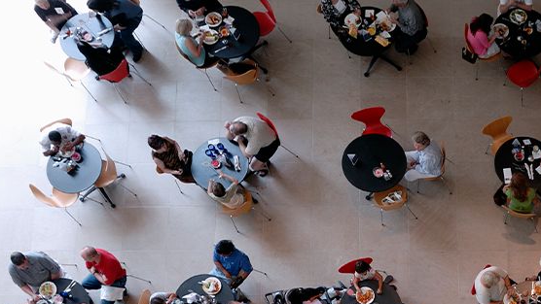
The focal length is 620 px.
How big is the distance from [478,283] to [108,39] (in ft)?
20.7

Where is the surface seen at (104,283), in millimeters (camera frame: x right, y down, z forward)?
(-2195, 1739, 8276)

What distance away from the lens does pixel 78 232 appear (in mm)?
9251

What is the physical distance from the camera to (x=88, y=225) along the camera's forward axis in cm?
928

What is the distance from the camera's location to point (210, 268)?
892 cm

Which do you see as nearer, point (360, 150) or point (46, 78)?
point (360, 150)

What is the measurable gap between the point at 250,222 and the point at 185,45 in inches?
108

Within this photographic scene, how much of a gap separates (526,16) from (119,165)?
253 inches

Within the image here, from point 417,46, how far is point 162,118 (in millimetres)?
4181

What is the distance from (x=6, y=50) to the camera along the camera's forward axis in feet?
34.2

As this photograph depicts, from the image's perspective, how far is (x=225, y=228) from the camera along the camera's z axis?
9.07m

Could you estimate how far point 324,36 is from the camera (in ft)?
32.9

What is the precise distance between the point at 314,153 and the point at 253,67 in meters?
1.62

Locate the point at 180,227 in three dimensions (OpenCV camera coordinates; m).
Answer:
(-1.32, 1.11, 9.16)

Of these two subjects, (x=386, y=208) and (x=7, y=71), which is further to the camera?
(x=7, y=71)

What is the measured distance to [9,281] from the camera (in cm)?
909

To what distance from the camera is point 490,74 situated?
9446 millimetres

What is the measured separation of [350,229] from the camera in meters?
8.86

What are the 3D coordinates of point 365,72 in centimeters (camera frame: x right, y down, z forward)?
(148, -124, 968)

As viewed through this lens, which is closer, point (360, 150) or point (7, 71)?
point (360, 150)

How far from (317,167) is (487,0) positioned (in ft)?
12.8
